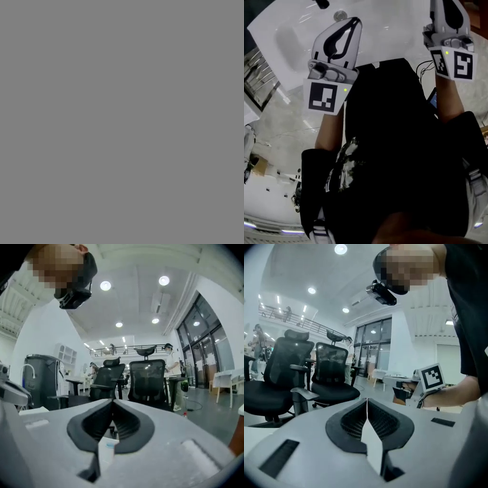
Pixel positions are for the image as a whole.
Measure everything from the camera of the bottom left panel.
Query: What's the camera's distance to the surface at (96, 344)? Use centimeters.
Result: 784.3
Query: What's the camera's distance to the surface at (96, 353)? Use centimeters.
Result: 704.8
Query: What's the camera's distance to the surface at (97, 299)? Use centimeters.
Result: 340.1
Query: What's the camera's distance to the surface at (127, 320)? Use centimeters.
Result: 540.3
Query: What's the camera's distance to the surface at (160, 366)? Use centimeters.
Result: 96.3
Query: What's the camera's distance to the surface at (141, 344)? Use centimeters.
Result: 617.0
